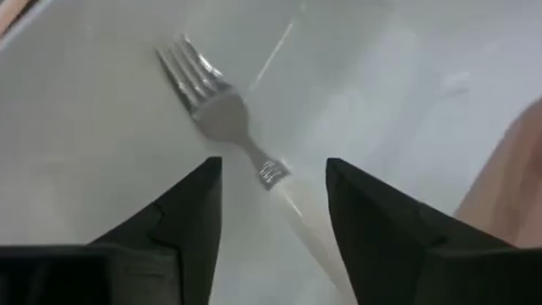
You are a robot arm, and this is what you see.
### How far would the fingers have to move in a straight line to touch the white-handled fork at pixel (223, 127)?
0.062 m

